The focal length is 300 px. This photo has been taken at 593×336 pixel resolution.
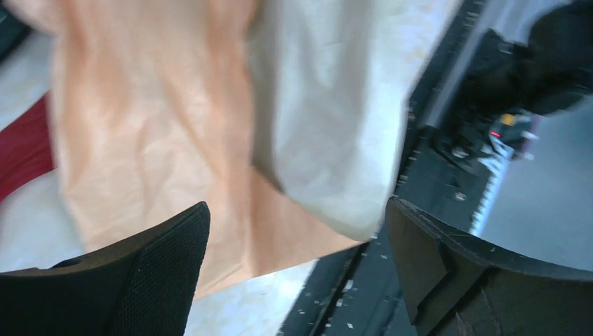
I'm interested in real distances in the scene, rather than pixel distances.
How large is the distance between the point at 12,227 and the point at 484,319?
0.977 feet

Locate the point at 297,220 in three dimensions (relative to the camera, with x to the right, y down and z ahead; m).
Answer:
(-0.004, 0.049, 0.281)

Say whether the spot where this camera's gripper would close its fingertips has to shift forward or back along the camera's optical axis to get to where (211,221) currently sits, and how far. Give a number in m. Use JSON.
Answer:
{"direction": "forward", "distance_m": 0.113}

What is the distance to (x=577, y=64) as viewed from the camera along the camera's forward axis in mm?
251

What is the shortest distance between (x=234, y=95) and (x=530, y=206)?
40.0cm

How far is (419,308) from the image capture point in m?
0.110

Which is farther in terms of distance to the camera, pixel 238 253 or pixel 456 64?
pixel 456 64

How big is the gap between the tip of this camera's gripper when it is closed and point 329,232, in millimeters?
143

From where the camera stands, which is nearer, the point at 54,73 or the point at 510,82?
the point at 54,73

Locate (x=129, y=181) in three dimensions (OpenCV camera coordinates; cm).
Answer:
(-14.1, 1.1, 24.6)

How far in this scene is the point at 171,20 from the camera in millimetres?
242

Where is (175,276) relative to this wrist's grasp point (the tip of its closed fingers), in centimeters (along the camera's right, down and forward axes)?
(-4.5, 1.9, -4.2)

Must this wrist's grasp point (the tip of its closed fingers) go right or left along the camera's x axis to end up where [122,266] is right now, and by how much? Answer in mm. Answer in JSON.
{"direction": "left", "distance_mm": 45}

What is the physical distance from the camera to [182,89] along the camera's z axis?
251 millimetres

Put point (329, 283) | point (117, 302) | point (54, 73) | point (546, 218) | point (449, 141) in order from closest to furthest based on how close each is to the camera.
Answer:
point (117, 302), point (54, 73), point (329, 283), point (449, 141), point (546, 218)

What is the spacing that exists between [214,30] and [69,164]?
161 mm

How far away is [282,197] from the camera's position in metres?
0.278

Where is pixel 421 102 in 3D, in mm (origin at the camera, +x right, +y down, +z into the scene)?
(142, -78, 357)

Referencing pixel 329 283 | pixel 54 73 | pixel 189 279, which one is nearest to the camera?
pixel 189 279

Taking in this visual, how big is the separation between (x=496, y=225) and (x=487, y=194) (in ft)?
0.130

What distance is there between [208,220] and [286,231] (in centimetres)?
14.1

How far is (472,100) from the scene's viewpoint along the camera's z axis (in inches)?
14.58

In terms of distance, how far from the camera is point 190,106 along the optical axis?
25.4 centimetres

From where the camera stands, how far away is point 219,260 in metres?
0.264

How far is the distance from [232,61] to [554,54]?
0.955 feet

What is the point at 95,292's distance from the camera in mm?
65

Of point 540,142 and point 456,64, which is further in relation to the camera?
point 540,142
